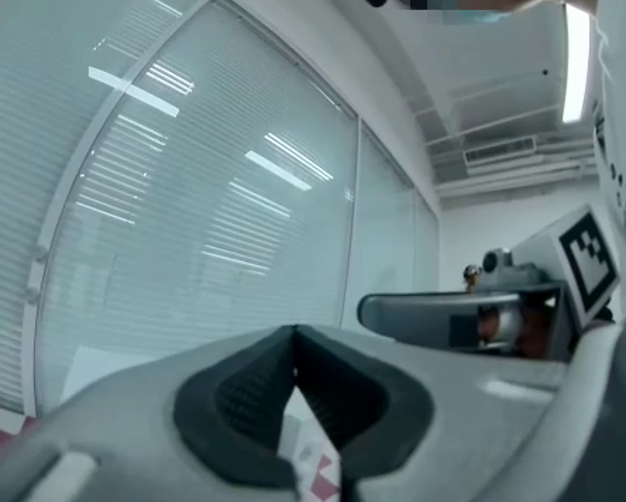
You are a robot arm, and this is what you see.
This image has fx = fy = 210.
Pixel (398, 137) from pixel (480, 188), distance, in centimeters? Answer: 189.4 centimeters
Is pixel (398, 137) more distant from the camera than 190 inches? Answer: no
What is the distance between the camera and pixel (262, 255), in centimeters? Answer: 76.2 centimeters
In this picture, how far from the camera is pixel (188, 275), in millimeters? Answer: 555 millimeters
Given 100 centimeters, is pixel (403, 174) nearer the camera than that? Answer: no
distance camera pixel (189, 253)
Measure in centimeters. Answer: 55.8 centimeters
